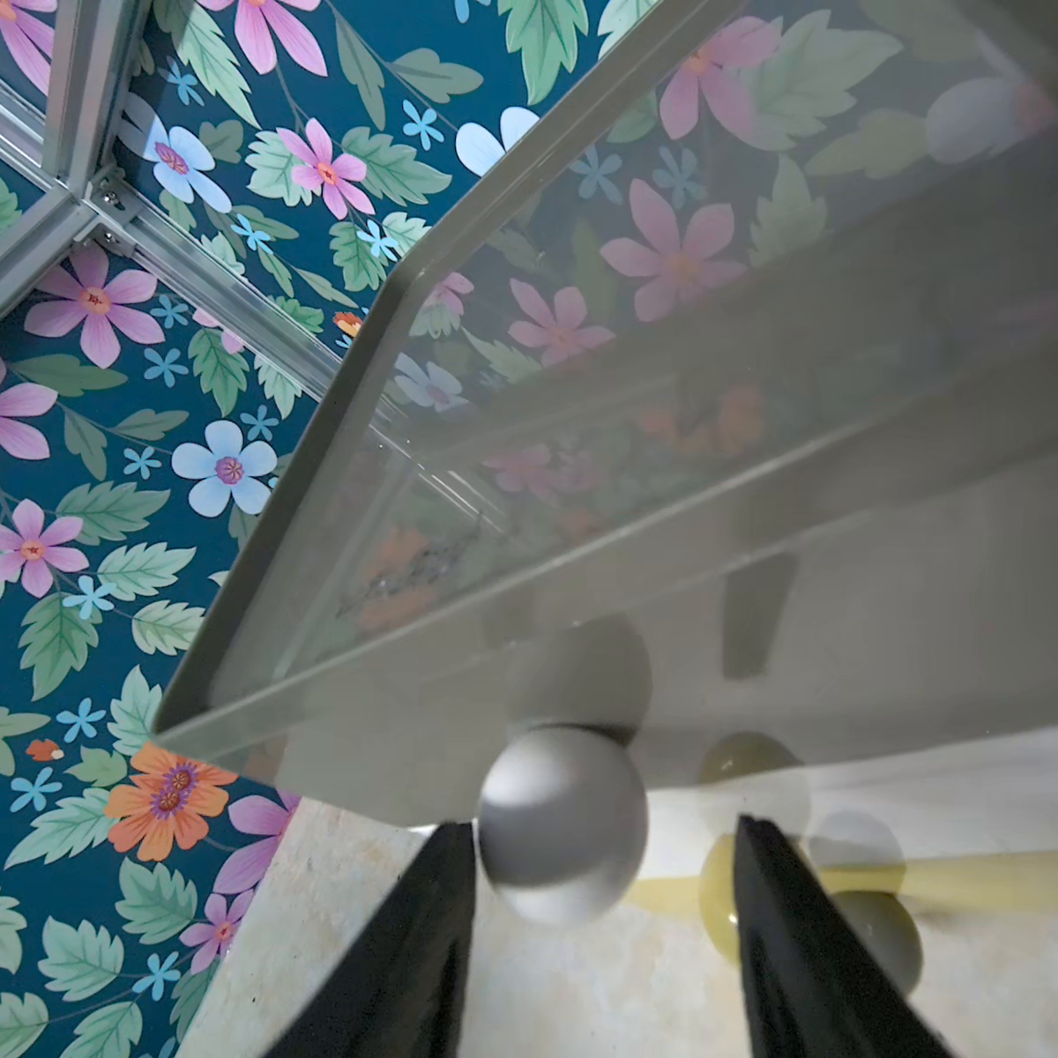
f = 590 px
- Before I do anything, I need to know how wide the round pale knob @ [562, 809] is. Answer in centimetres. No need to be exact. Digits only.
= 3
- How far does the round pale knob @ [562, 809] lie from the point of view of this shot (centimetres)? No need to be exact. Digits only.
= 9
